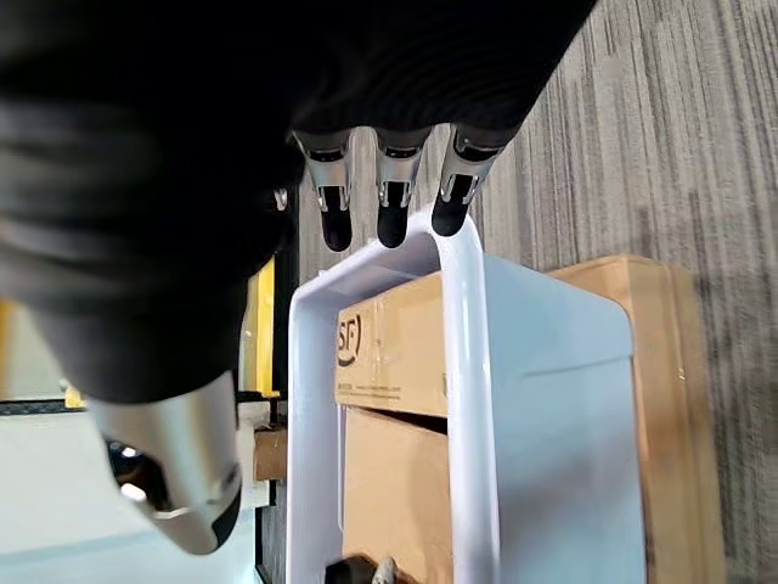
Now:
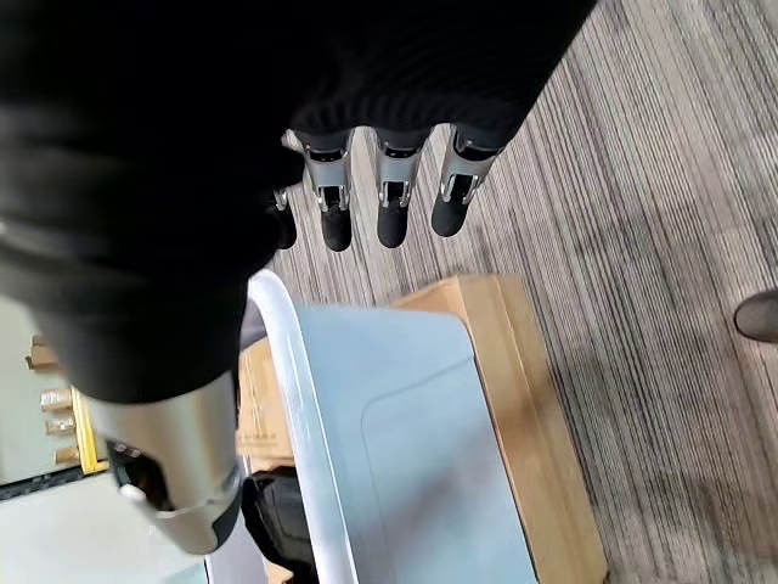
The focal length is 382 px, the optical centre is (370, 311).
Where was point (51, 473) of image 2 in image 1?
hidden
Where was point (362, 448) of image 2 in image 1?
[516, 420]
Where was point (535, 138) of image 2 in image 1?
[743, 109]
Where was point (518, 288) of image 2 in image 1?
[688, 286]
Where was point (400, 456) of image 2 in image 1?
[549, 441]
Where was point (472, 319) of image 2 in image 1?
[636, 309]
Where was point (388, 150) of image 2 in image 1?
on the gripper
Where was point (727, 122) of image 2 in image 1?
out of view
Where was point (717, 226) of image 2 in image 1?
out of view
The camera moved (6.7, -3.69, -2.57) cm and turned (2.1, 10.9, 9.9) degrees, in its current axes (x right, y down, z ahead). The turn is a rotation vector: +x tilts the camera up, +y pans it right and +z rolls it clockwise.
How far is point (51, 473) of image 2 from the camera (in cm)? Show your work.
Same point in image 1: hidden, so can't triangulate
Depth by eye ≈ 135.1 cm
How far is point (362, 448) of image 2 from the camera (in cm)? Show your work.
Same point in image 1: (516, 420)
Lens distortion: small
With the camera's turn undone = (516, 420) rotated by (-2.1, -10.9, -9.9) degrees = (455, 409)
Disparity in x = 455 − 362 = 93 px
Pixels from centre = 455 − 370 = 85 px
Depth = (focal length × move right − pixels from centre × move ahead) ÷ disparity = (382 × 6.7 − 85 × (-2.57)) ÷ 93 = (2559.4 − (-218.45)) ÷ 93 = 2777.85 ÷ 93 = 29.9 cm
